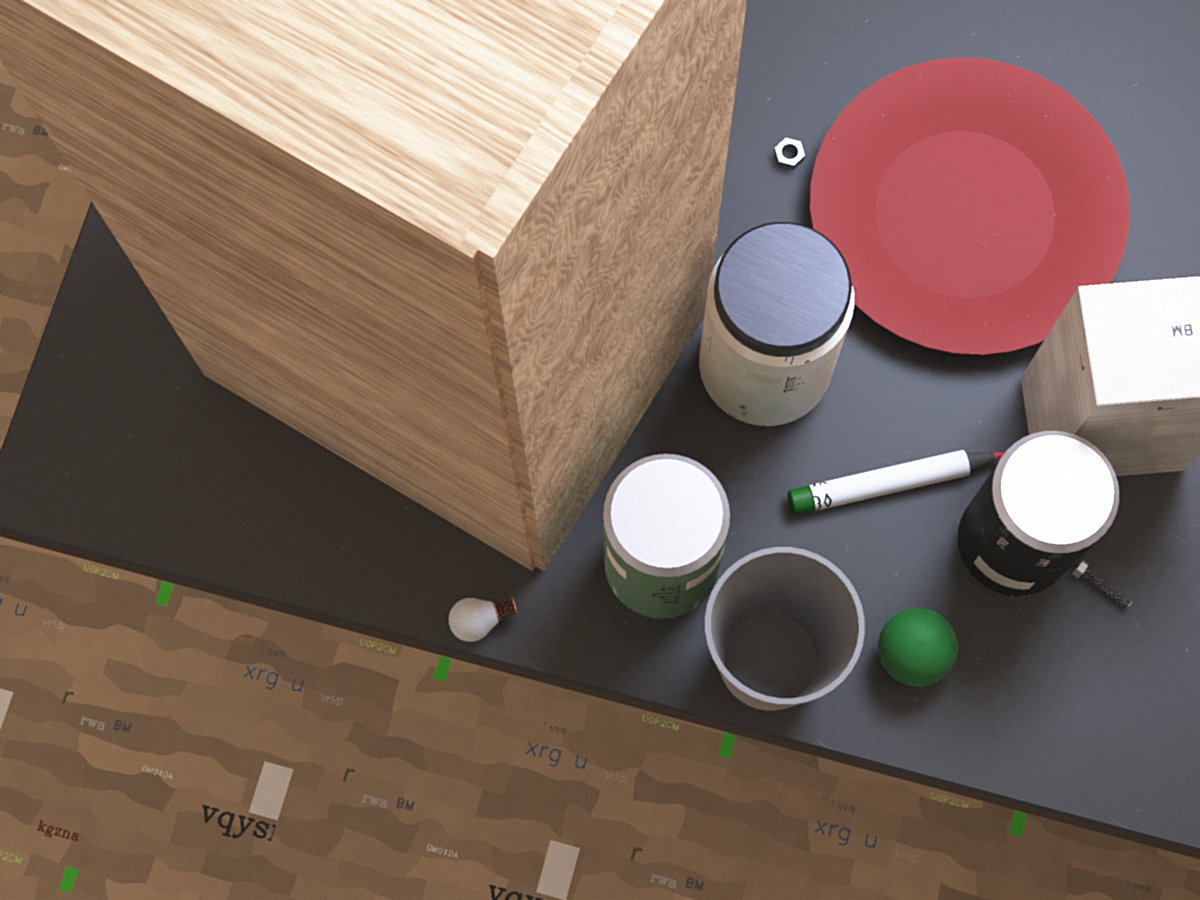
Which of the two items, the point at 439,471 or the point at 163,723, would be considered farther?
the point at 163,723

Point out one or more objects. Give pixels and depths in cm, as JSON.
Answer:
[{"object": "can", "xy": [664, 535], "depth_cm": 104.4}, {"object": "box", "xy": [1123, 374], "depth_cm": 102.9}]

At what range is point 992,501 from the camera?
3.460 feet

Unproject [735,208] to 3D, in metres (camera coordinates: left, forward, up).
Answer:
(-0.082, 1.224, 0.147)

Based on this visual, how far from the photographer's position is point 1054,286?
1.197 m

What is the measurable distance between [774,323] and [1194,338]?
21.5cm

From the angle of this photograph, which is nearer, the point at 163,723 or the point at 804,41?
the point at 804,41

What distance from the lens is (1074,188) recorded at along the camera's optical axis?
47.83 inches

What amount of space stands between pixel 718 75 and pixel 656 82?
0.105m

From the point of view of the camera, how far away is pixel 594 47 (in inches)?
27.63

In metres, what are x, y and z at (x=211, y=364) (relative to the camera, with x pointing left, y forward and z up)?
(0.222, 1.151, 0.049)

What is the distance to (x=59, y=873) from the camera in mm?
1771

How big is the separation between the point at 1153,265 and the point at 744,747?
72.5 centimetres

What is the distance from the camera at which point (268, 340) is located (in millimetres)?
999

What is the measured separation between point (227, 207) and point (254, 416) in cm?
39.4

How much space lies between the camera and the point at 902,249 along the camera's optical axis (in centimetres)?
121.1

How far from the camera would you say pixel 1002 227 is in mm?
1214

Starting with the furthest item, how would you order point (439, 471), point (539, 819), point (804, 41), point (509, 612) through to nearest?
point (539, 819)
point (804, 41)
point (509, 612)
point (439, 471)
